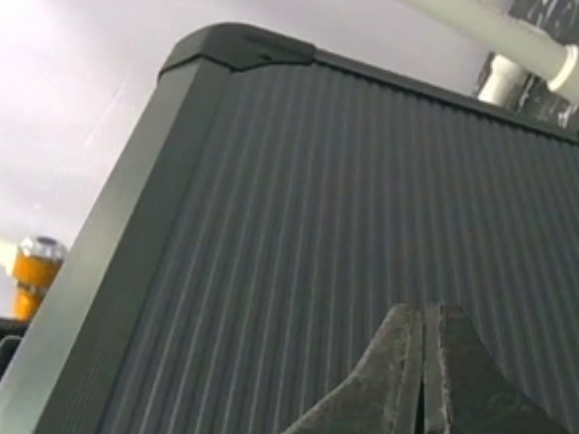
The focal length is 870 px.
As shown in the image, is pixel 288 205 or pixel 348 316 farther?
pixel 288 205

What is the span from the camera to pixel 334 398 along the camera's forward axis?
0.325 feet

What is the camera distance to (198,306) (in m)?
0.22

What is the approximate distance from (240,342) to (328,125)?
4.49 inches

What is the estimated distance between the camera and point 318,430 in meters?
0.09

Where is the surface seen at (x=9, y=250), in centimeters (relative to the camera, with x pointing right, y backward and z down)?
(-23.3, -79.0, 2.8)

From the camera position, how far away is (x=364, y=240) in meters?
0.27

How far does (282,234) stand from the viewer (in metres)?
0.25

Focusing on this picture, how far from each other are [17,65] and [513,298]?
76.6cm

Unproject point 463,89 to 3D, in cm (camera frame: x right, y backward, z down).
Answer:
(20.0, -98.2, -14.6)

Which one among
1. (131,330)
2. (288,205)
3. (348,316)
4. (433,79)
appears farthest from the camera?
(433,79)

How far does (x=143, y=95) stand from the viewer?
0.95m

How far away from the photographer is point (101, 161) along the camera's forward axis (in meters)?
0.95

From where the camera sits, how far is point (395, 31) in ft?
3.17

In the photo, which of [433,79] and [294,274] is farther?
[433,79]

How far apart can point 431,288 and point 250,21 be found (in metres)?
0.73

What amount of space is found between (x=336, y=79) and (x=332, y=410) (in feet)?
0.83

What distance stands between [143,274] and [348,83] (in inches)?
5.66

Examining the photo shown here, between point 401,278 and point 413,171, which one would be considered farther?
point 413,171

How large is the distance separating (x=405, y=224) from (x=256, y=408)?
9.7 centimetres

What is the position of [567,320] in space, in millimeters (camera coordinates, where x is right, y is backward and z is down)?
(88, -268, 33)

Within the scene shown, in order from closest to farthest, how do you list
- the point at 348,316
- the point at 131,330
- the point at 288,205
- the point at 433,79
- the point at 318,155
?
the point at 131,330
the point at 348,316
the point at 288,205
the point at 318,155
the point at 433,79

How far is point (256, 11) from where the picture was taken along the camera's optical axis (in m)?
0.95
